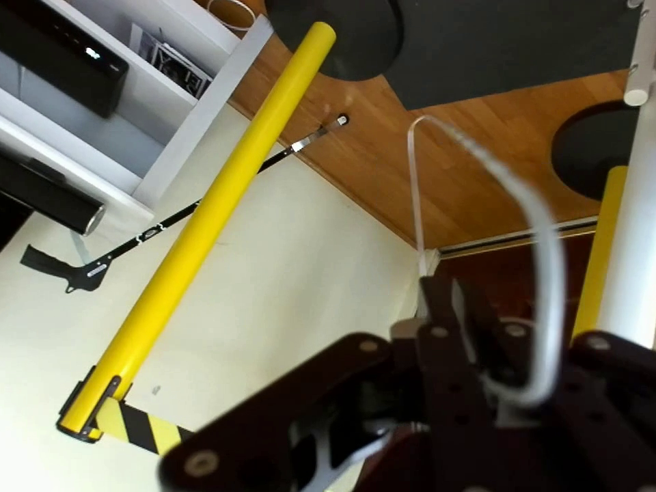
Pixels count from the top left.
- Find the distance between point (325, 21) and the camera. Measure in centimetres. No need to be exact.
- I'd estimate 120 cm.
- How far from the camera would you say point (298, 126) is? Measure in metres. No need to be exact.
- About 1.72 m from the camera.
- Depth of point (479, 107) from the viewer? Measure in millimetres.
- Its depth is about 1298 mm.
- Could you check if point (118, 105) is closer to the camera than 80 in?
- yes
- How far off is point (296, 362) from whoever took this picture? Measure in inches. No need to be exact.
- I'd say 68 in.
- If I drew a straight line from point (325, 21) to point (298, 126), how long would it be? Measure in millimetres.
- It comes to 540 mm.
